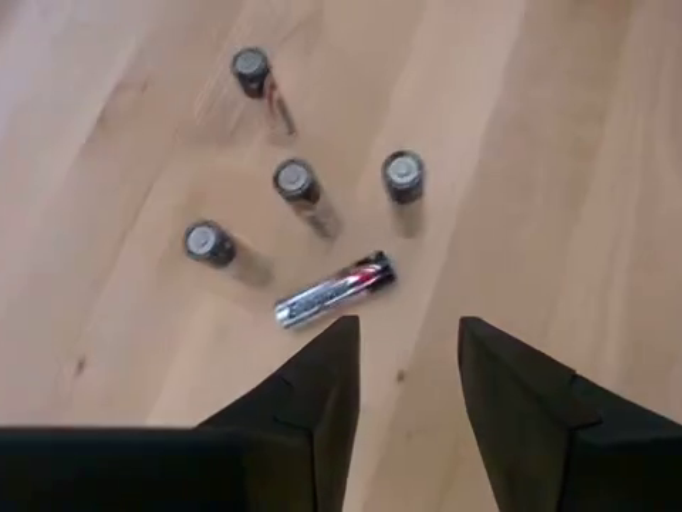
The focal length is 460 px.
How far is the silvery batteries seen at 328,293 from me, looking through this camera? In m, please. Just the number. 0.184
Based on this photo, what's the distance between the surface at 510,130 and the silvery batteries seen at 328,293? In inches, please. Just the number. 4.4
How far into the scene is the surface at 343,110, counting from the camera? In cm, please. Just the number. 22.4
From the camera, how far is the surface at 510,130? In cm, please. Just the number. 20.5
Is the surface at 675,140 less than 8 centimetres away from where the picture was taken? no
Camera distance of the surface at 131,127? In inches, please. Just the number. 9.6
